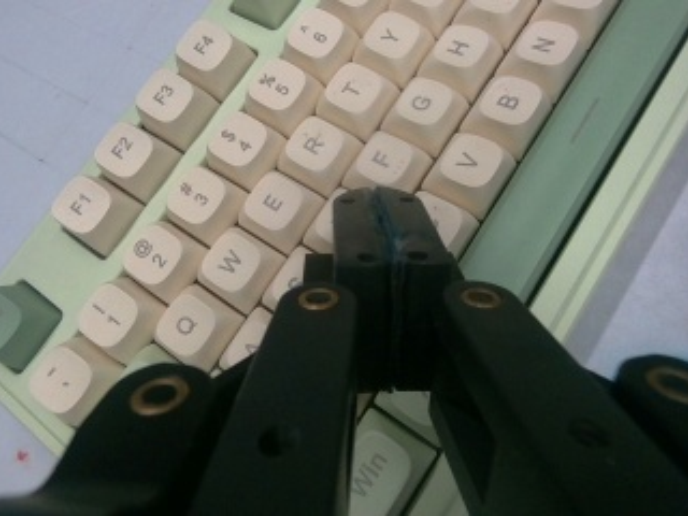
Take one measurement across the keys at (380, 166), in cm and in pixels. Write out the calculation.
Real size ≈ 1.6 cm
Endpoints: (361, 155), (414, 187)
Size in the image = √((414 - 361)² + (187 - 155)²) = 62 px
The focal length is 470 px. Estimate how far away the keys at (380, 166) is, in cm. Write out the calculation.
Depth = focal length × real size / size in the image = 470 × 1.6 / 62 = 12.1 cm
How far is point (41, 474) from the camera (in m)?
0.146
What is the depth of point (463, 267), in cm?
10.8
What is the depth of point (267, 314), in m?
0.116
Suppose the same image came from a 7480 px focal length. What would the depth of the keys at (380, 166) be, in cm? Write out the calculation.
Depth = focal length × real size / size in the image = 7480 × 1.6 / 62 = 193.0 cm
